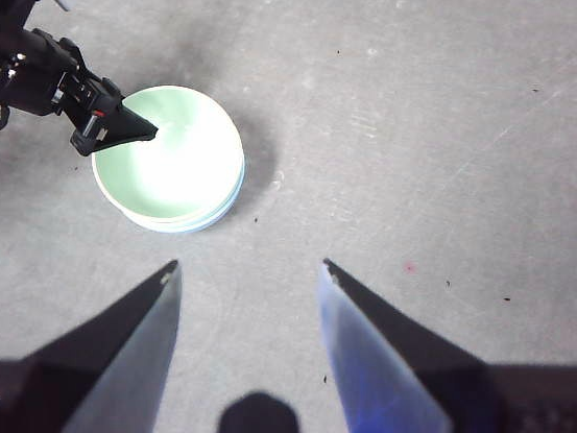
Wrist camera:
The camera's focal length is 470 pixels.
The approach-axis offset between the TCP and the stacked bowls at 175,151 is 36 cm.
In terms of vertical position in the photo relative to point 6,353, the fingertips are further up.
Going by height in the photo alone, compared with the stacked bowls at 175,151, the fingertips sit lower.
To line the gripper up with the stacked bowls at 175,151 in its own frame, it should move 8 cm to the left and 8 cm down.
